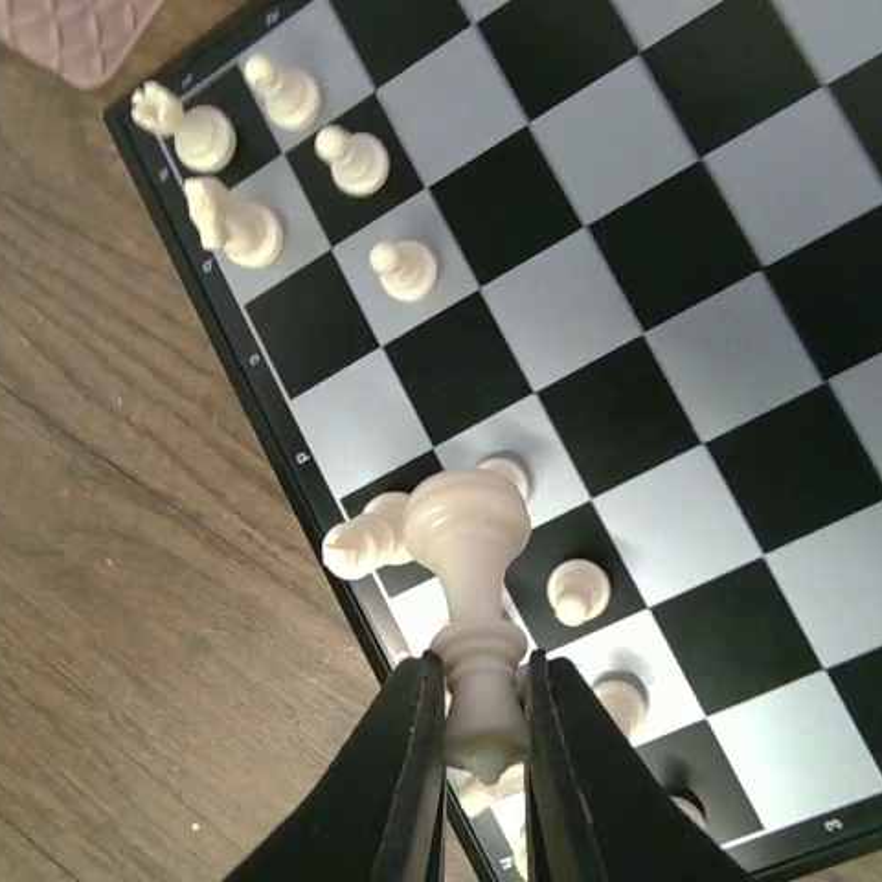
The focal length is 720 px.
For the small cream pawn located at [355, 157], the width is 15mm.
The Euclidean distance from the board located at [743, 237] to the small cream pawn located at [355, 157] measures 102mm.
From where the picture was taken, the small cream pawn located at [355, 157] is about 190mm away.
